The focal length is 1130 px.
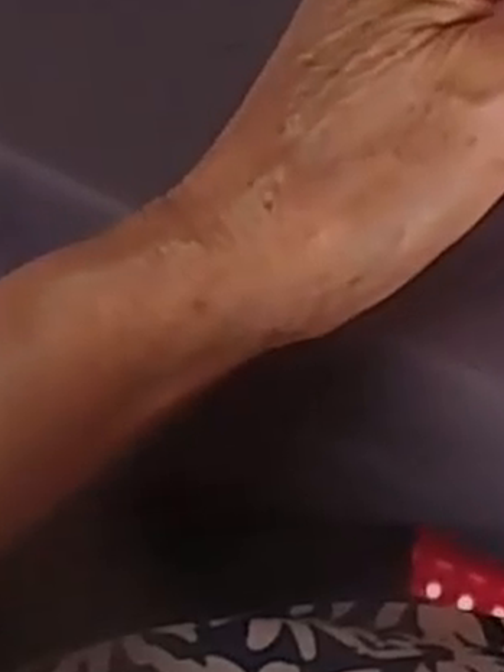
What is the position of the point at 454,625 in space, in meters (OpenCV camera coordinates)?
(0.061, 0.088, 0.335)

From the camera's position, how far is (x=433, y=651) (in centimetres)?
31.1

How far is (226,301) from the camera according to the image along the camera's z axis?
21.8cm

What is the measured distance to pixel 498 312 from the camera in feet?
0.909

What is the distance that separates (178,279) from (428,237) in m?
0.048

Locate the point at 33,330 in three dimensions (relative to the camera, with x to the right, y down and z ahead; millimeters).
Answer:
(-40, -1, 218)

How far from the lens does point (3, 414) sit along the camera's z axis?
8.63 inches

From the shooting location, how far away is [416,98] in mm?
209

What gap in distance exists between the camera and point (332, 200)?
8.33 inches

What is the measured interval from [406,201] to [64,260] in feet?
0.221

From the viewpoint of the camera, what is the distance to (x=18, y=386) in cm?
21.8

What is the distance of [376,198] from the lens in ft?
0.690

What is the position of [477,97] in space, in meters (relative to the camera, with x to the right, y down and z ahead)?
(0.042, -0.044, 0.210)

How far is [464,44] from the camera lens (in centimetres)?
21.1

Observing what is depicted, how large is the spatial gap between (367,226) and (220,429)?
105 millimetres
